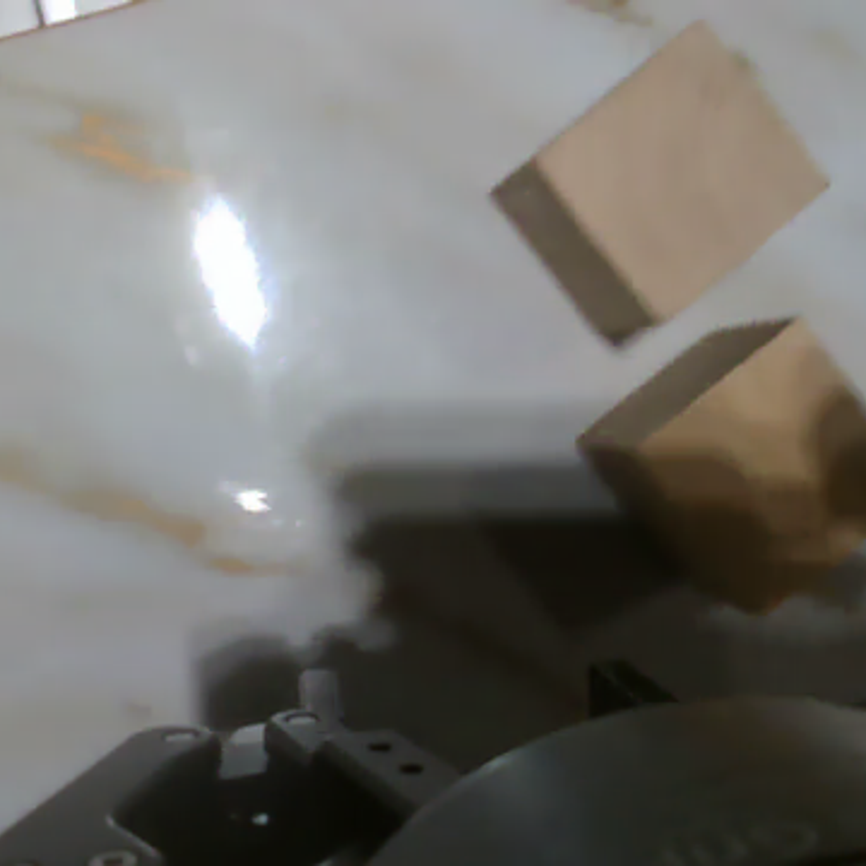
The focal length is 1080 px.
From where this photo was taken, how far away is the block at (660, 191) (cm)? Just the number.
24.5

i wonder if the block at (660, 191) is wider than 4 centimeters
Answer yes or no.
Yes.

